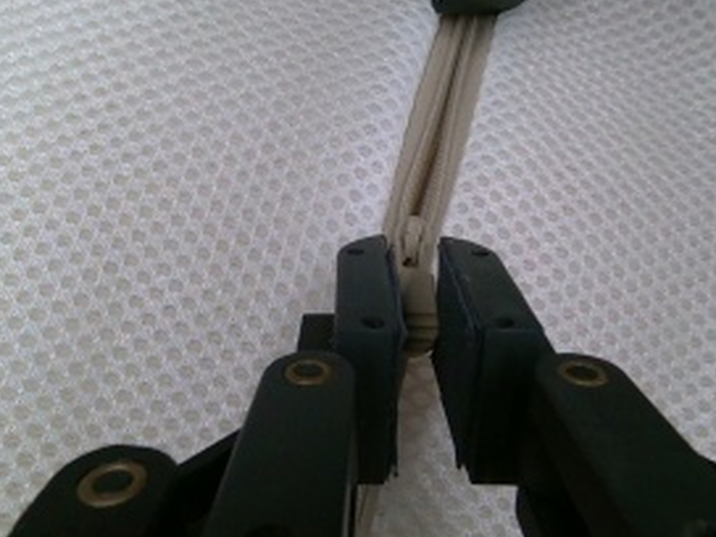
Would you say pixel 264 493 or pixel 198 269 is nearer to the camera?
pixel 264 493

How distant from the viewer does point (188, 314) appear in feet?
0.387

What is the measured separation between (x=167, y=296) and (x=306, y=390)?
0.062 meters

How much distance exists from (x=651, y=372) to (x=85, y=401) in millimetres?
119

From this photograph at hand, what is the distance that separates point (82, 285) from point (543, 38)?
12.4 cm

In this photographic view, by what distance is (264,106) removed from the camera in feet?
0.429

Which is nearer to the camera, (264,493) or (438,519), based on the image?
(264,493)

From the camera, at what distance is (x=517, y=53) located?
144 mm

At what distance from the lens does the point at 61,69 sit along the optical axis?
0.128 m

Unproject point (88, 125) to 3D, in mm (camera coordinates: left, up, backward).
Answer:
(58, 31, -125)

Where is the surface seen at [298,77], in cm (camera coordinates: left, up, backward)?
(1.4, 4.4, -13.4)

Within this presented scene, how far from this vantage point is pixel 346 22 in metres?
0.140

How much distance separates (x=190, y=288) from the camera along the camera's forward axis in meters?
0.119

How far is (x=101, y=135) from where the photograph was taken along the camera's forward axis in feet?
0.409

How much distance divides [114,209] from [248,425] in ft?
0.252

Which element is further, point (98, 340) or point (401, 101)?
point (401, 101)

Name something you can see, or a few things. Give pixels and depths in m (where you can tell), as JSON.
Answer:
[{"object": "closed zipper", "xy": [448, 117], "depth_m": 0.135}, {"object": "zipper slider", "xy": [417, 327]}]

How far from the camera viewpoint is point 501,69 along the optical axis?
0.142 m
